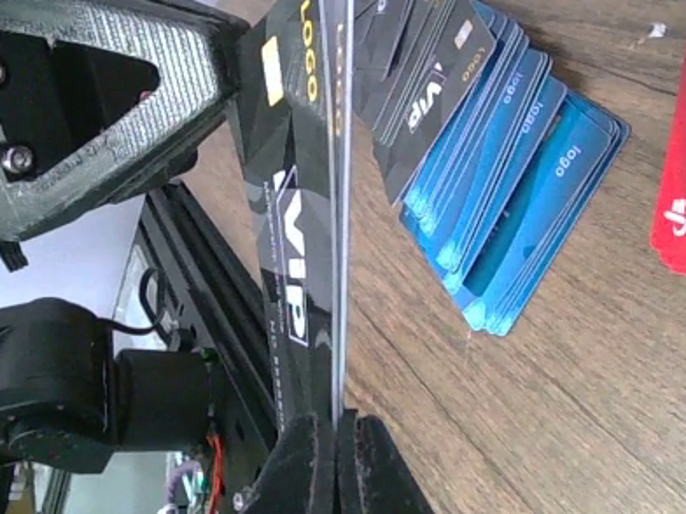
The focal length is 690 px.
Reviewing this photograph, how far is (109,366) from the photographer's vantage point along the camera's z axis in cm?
40.8

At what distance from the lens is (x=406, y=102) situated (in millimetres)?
307

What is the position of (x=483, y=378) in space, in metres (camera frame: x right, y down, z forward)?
(0.052, 0.044, 0.256)

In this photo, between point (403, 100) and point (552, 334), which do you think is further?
point (403, 100)

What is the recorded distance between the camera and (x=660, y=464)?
0.194 m

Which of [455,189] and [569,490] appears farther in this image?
[455,189]

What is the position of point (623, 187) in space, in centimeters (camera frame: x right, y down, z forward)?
(8.7, -2.2, 21.3)

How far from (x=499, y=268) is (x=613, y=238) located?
4.5 cm

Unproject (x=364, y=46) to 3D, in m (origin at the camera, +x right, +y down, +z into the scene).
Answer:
(0.011, -0.109, 0.345)

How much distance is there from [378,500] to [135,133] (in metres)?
0.102

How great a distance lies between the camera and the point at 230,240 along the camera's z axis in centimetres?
48.4

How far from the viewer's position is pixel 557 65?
0.241 m

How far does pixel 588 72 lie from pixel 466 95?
1.98 inches

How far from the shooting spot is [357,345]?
331mm

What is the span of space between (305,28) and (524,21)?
178mm

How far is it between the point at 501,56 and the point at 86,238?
1.797ft

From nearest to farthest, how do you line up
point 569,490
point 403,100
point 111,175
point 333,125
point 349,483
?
point 349,483
point 333,125
point 111,175
point 569,490
point 403,100

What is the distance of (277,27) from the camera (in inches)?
4.48

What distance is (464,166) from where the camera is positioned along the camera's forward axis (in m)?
0.262

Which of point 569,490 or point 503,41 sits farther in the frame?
point 503,41

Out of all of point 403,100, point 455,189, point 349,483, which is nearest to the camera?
point 349,483

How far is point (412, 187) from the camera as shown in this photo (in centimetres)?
28.9

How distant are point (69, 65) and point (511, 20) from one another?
0.527 feet
